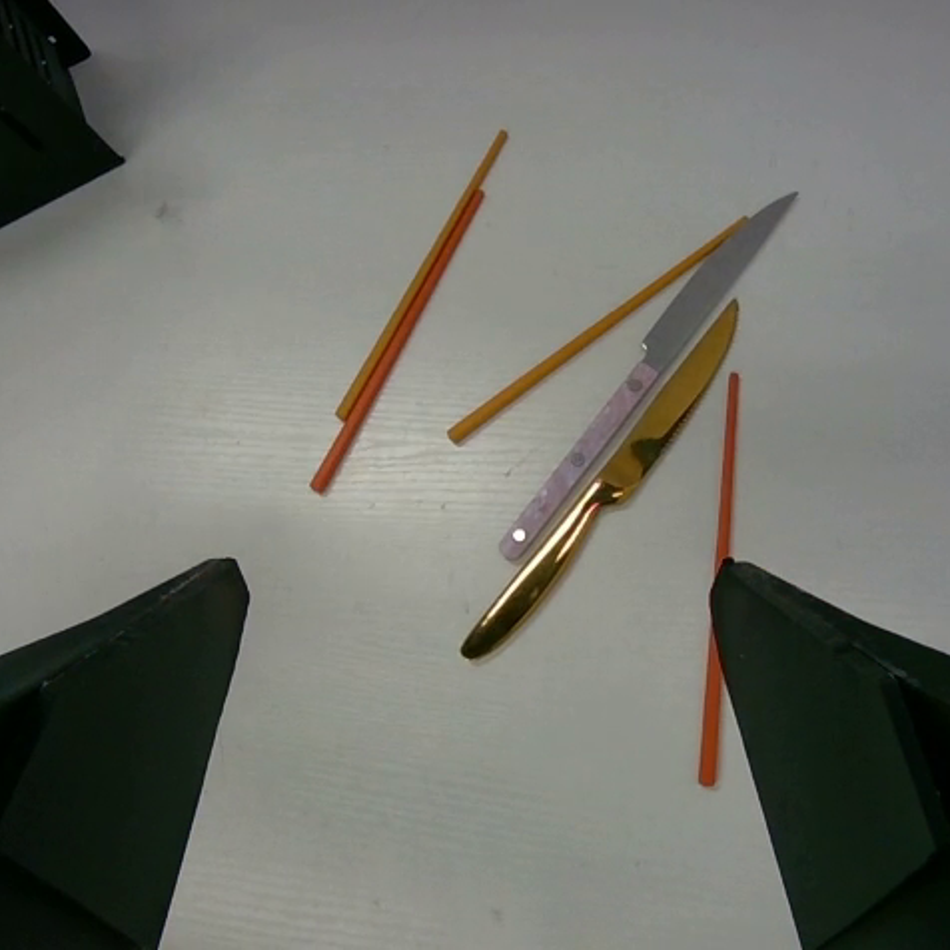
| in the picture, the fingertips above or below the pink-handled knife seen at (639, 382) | below |
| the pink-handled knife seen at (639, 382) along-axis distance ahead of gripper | 0.197 metres |
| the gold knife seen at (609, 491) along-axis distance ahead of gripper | 0.150 metres |
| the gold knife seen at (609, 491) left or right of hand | right |
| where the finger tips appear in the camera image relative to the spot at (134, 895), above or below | above |
